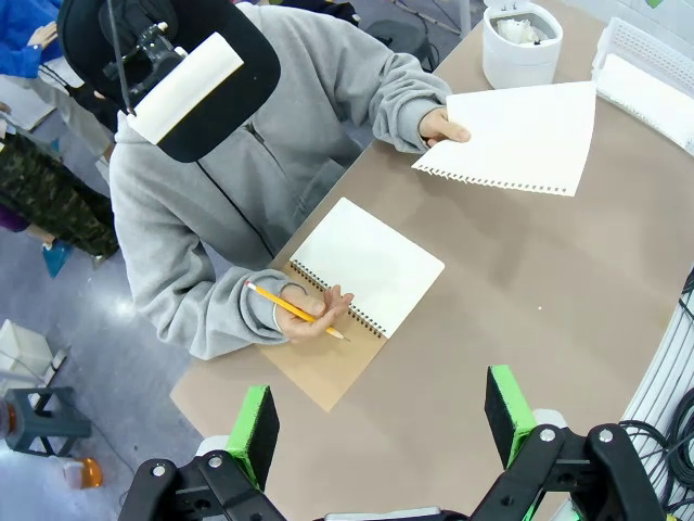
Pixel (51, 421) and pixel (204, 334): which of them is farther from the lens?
Pixel (51, 421).

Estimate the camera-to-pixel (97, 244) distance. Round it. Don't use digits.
One hundred seventy-two centimetres.

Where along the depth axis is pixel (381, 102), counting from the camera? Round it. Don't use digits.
Sixty centimetres.

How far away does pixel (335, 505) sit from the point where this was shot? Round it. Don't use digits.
Fifty-one centimetres.

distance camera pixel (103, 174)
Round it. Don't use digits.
Two hundred one centimetres.

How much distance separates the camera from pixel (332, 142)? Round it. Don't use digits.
Seventy-one centimetres.

